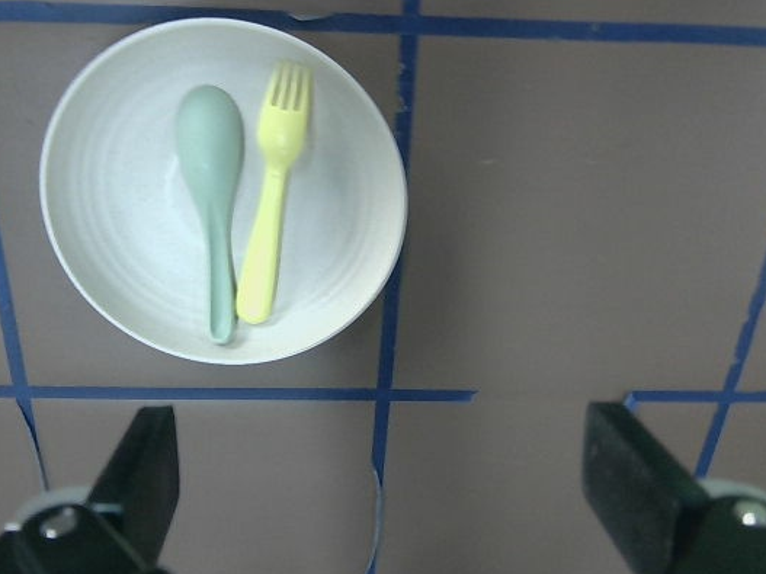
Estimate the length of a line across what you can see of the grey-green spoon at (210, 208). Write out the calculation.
Actual span: about 14.4 cm
Endpoints: (210, 86), (210, 333)
Apparent span = 333 - 86 = 247 px
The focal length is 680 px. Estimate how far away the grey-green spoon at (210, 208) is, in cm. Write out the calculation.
Distance = focal length * actual span / apparent span = 680 * 14.4 / 247 = 39.6 cm
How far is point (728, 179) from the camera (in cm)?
40.4
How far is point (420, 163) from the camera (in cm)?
39.3
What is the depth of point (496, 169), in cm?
39.6
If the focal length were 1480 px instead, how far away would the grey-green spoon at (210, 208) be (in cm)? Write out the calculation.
Distance = focal length * actual span / apparent span = 1480 * 14.4 / 247 = 86.3 cm
